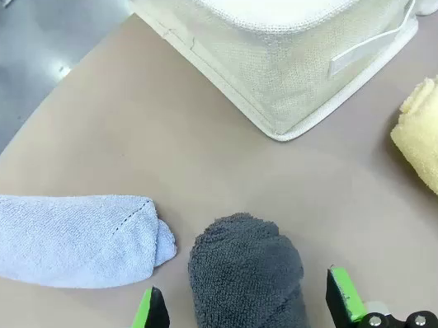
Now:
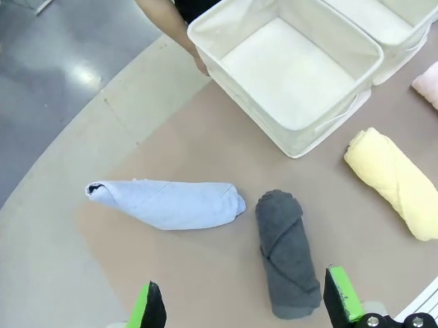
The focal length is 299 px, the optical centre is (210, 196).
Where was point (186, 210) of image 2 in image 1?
[37, 260]
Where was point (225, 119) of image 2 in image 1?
[147, 73]
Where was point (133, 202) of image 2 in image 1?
out of view
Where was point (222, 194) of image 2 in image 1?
[118, 224]
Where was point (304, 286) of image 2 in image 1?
out of view
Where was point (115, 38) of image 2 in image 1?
[81, 24]
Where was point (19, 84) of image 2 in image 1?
out of view
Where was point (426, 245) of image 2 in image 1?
out of view
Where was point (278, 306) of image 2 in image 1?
out of view
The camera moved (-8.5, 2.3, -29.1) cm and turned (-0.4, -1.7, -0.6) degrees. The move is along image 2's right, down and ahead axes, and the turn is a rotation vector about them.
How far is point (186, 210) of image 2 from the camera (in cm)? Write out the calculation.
Match in image 1: (37, 260)
Lens distortion: too large to triangulate
Estimated depth ≈ 48.9 cm
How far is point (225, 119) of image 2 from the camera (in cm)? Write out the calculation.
Match in image 1: (147, 73)
Lens distortion: too large to triangulate
Estimated depth ≈ 57.9 cm
